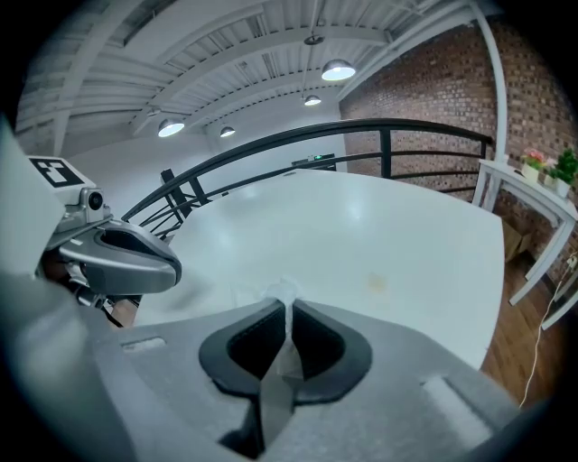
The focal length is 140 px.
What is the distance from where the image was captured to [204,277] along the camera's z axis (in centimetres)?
17.9

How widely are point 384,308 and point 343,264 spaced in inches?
2.37

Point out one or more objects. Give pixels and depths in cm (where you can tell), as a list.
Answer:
- black railing [299,143]
- tissue [284,296]: 10.2 cm

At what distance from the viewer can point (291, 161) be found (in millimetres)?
5017

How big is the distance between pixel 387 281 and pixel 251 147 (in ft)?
3.09

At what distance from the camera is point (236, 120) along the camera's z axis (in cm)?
412.8

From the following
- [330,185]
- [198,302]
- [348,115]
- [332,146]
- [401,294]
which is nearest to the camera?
[401,294]

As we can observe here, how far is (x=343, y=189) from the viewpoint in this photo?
0.32m

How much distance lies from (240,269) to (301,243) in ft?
0.30

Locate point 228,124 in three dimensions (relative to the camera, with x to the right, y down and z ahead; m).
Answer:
(-2.355, -4.214, 4.180)

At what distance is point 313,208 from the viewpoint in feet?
0.89

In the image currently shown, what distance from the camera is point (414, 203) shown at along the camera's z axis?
195mm

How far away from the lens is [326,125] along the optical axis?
2.224 ft

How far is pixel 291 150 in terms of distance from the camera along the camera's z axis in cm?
477.6

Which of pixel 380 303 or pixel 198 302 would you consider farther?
pixel 198 302

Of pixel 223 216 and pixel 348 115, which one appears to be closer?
pixel 223 216

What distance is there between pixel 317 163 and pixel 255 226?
768mm

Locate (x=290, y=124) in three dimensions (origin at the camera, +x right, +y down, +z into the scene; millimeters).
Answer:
(39, -4055, 4279)
